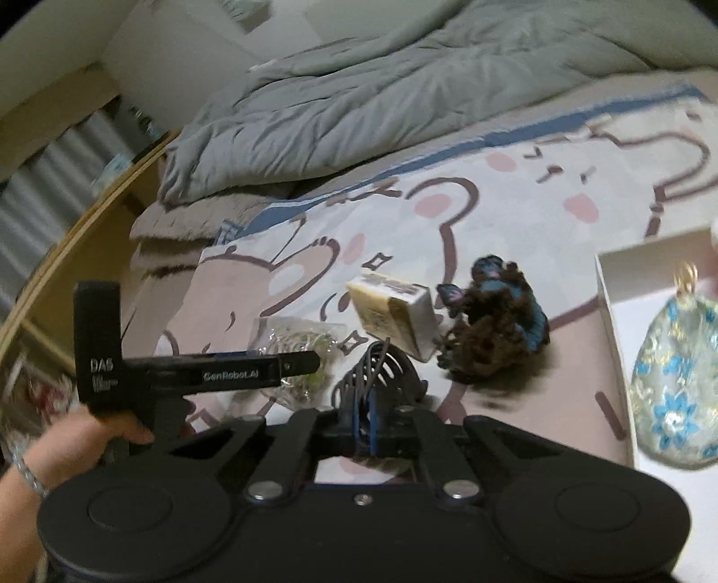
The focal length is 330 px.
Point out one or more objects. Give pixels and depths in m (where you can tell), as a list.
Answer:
- white box (606,305): 0.152 m
- bag (296,345)
- floral glass-like pouch (673,381)

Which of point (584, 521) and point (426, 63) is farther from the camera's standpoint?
point (426, 63)

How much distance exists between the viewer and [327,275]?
39.6 centimetres

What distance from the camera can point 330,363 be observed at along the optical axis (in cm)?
29.4

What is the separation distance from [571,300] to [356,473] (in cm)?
19.9

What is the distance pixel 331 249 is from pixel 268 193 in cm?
37.8

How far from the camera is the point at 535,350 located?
6.76 inches

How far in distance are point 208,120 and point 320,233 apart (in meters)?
0.673

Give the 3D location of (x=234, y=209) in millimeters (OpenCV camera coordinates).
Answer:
(-287, -222, 665)

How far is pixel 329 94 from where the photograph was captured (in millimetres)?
634

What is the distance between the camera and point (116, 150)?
98.5 centimetres

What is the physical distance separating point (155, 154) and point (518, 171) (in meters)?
1.092

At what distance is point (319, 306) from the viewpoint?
0.363m

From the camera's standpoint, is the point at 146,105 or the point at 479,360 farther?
the point at 146,105

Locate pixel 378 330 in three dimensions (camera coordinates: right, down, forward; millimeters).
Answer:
(9, 15, 272)

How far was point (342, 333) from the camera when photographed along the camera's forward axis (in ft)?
1.042

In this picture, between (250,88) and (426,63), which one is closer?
(426,63)

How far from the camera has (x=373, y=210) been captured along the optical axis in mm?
419
